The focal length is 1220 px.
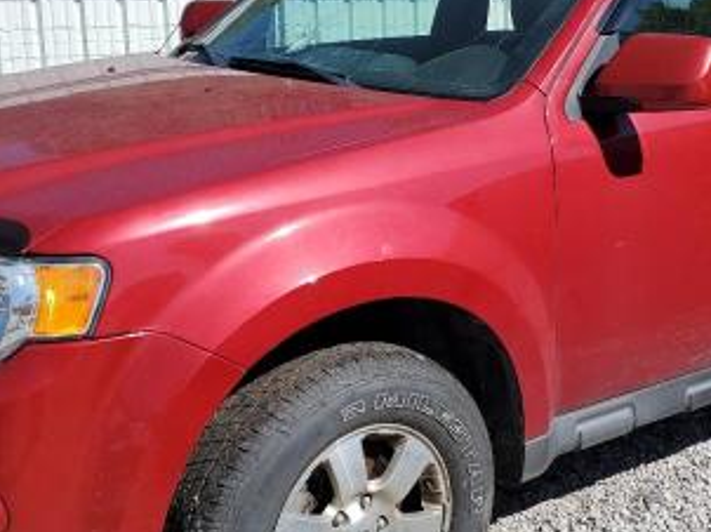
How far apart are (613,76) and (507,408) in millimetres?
886

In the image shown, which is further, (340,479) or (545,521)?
(545,521)

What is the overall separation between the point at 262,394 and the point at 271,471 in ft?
0.56

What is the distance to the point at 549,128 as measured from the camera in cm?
304

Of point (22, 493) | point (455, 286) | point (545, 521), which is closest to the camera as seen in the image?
point (22, 493)

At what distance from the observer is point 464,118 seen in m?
2.96

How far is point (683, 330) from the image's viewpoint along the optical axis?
11.3 feet

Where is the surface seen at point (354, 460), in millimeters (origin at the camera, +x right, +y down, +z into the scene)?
(-1, 436, 2752)

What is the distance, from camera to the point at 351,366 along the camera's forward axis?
275 centimetres

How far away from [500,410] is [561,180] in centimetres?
62

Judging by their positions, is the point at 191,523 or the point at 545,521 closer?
the point at 191,523

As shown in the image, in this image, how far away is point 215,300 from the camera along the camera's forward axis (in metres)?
2.50

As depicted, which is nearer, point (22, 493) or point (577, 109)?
point (22, 493)

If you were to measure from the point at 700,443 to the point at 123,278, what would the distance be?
2608mm

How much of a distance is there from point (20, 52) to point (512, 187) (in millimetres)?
7612

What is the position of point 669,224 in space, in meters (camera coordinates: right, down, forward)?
(0.85, -0.11, 3.28)

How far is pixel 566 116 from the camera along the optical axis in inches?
121

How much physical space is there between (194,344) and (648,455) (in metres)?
2.26

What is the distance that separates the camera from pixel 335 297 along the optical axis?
8.77ft

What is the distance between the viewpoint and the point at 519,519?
3.79 metres

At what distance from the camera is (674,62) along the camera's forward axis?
2.92 meters

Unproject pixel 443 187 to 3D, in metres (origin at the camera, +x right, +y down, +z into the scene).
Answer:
(0.21, -0.19, 2.85)

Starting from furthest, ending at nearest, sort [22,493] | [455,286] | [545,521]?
[545,521], [455,286], [22,493]
